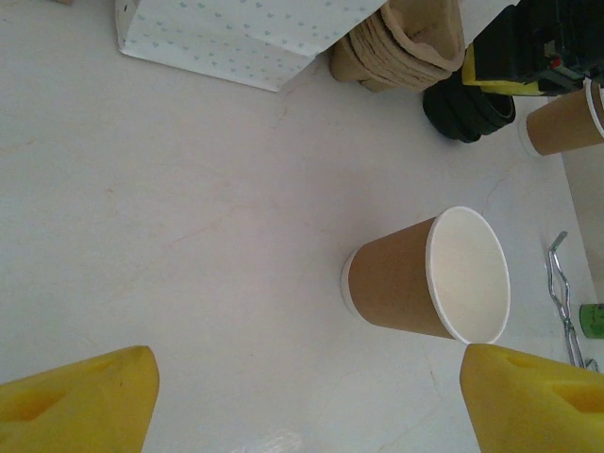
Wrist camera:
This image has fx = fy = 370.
Taking point (13, 159) as the reference, point (434, 360) is farther away by 6 in.
The estimated depth of point (125, 15) from the camera is 8 in.
Checking point (426, 409) against the tan cup at pixel (396, 293), the farther from the camera turns out to be point (426, 409).
The white bag at pixel (236, 38) sits 9 in from the camera.
From the lens, point (92, 36) is about 8 in away.
